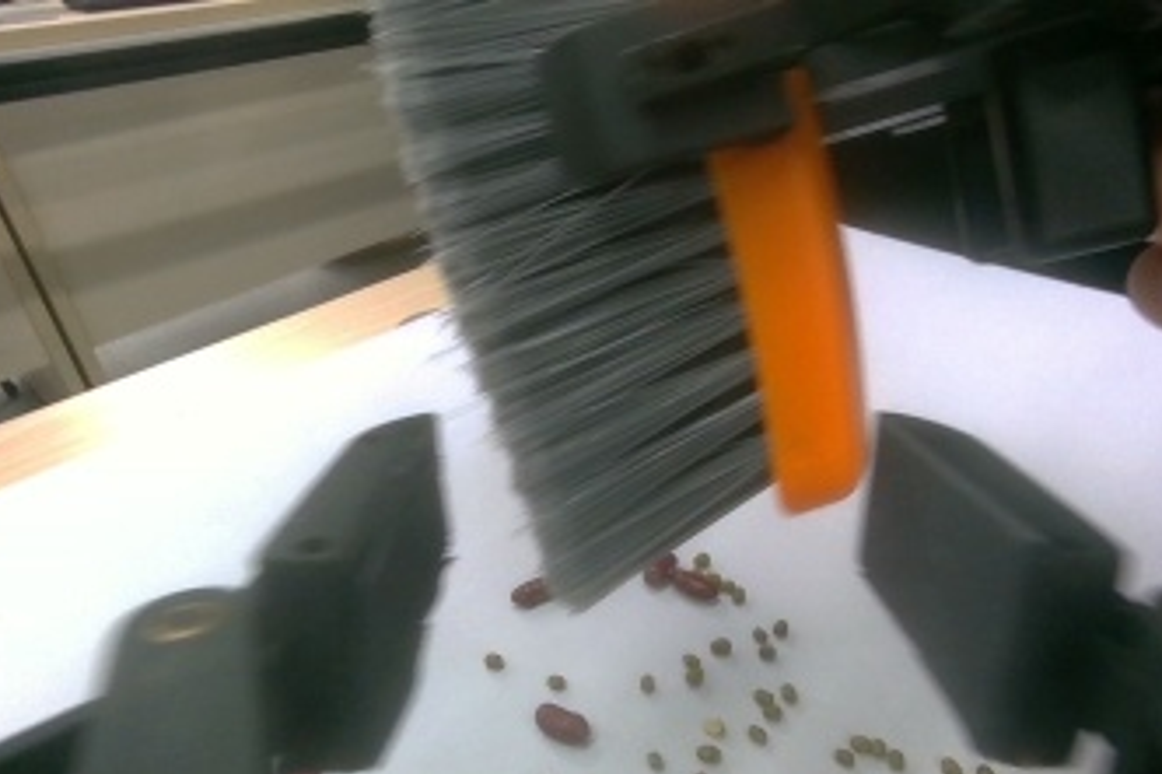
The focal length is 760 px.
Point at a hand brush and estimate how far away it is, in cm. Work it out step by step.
Position in the image: (656, 309)
Opposite edges: (457, 311), (832, 186)
Size in pixels = √((832 − 457)² + (311 − 186)²) = 395 px
True size ≈ 6.4 cm
Depth = focal length × true size ÷ size in pixels = 760 × 6.4 ÷ 395 = 12.3 cm
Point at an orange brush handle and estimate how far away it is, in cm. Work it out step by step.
Position in the image: (775, 176)
Opposite edges: (765, 145), (839, 498)
Size in pixels = √((839 − 765)² + (498 − 145)²) = 361 px
True size ≈ 6.0 cm
Depth = focal length × true size ÷ size in pixels = 760 × 6.0 ÷ 361 = 12.6 cm
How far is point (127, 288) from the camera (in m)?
1.309
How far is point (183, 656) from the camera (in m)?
0.062
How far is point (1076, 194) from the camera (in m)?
0.102
